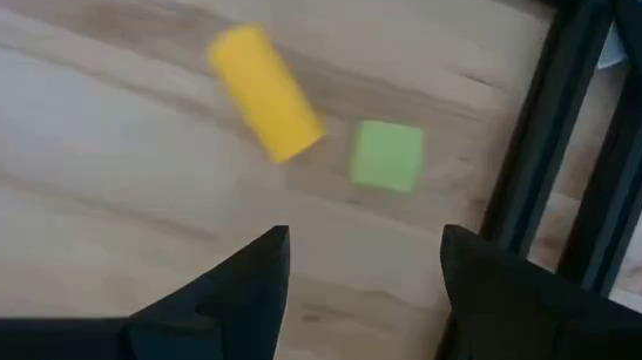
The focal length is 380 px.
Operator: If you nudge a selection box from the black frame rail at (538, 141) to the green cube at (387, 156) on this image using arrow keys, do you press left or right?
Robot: left
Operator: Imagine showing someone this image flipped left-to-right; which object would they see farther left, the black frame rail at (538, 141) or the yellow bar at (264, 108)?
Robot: the black frame rail
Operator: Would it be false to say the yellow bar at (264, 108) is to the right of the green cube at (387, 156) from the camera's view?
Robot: yes
